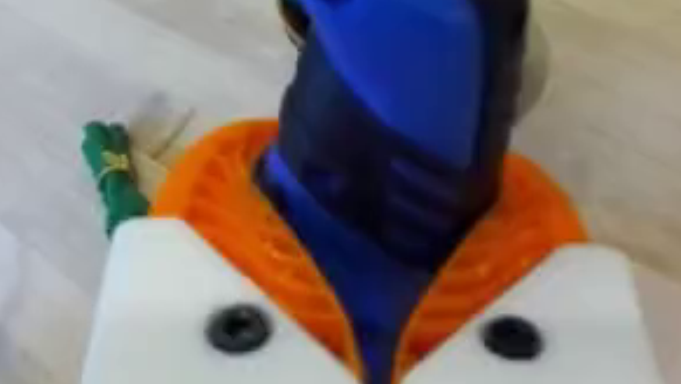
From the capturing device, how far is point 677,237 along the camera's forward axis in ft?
1.520

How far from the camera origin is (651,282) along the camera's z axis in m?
0.455

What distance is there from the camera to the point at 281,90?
58.7cm

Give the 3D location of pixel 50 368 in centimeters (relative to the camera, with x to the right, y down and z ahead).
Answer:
(-16.9, 10.2, 51.7)

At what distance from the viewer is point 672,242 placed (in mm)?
463

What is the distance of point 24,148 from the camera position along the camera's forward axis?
2.017 ft

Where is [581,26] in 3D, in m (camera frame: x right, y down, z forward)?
(0.159, -0.109, 0.552)

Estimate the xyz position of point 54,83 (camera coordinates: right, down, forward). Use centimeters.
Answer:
(-21.4, -8.2, 64.2)

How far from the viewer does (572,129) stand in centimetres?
51.4

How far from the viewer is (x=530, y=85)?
0.538 metres

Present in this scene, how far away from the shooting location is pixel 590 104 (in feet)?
1.708

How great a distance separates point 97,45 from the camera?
2.145ft
